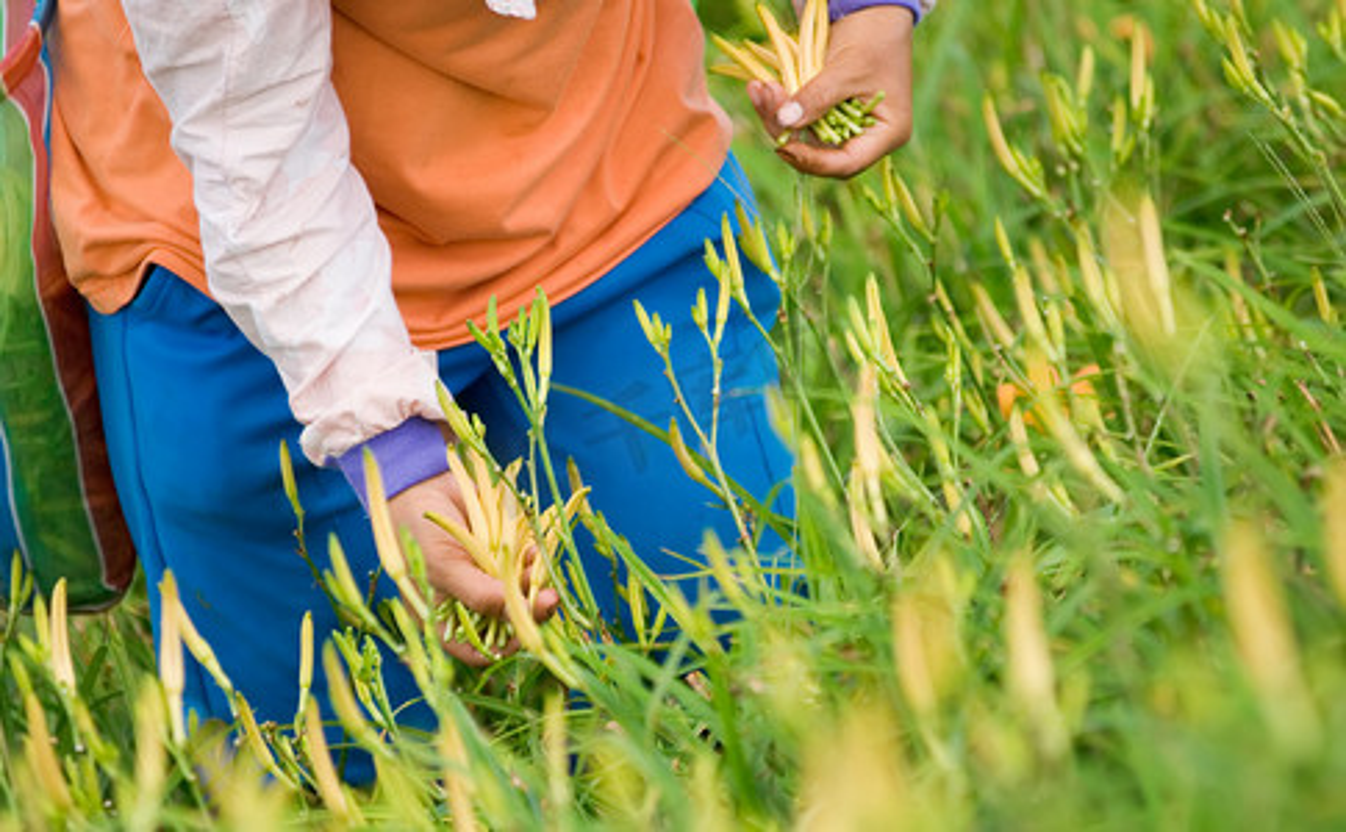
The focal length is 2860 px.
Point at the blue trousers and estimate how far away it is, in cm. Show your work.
Location: (242, 417)
Edges: (126, 511), (775, 367)
Span in the image = √((775 - 126)² + (511 - 367)²) = 665 px
True span ≈ 49.9 cm
Depth = focal length · true span / span in the image = 2860 · 49.9 / 665 = 214.6 cm
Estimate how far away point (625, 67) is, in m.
2.137
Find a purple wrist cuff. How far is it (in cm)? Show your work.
Location: (398, 458)
Edges: (348, 475), (445, 442)
Span in the image = √((445 - 348)² + (475 - 442)²) = 102 px
True span ≈ 6.9 cm
Depth = focal length · true span / span in the image = 2860 · 6.9 / 102 = 193.5 cm
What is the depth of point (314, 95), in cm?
189.8
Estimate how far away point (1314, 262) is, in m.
2.352
